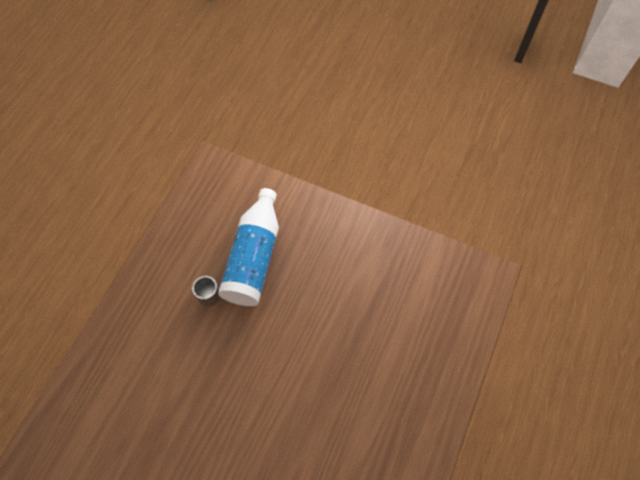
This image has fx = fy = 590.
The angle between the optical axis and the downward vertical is 25 deg.
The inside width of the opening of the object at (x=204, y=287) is 36 millimetres.
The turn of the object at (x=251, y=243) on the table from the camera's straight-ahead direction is 13 deg.
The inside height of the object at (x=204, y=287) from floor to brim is 34 millimetres.
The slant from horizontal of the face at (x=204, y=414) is 0 deg.
